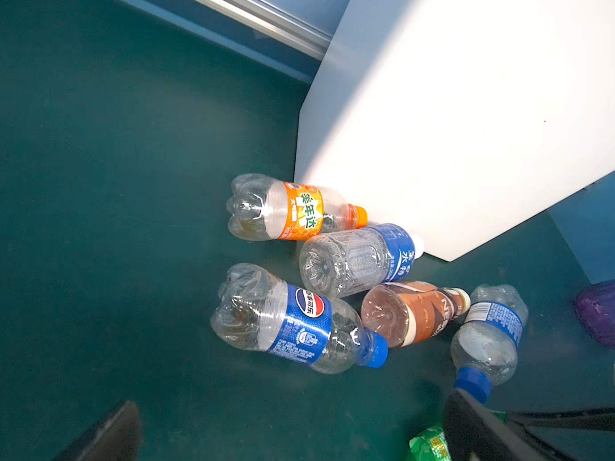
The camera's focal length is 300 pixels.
Sweeping the brown bottle @ 407,309 closer to the blue-capped bottle @ 273,317: fingers go on which side of the brown bottle @ 407,309, right or left, in the camera view?
=> Right
Which image half, right or left, should the arm drop a lid in so it shares a side with the brown bottle @ 407,309?
=> Right
To focus on the blue-capped bottle @ 273,317 instead of the orange cap @ 359,209, should a photographer set the lens nearer or farther?
=> Nearer
Sorting the blue-capped bottle @ 273,317 and the orange cap @ 359,209 by pixel row counted from the top, largest first, which ends up first in the list: the orange cap @ 359,209 or the blue-capped bottle @ 273,317?
=> The blue-capped bottle
If the lens is focused on the blue-capped bottle @ 273,317, should I tell the photographer to turn the focus farther or nearer to sharpen the orange cap @ 359,209?
=> Farther
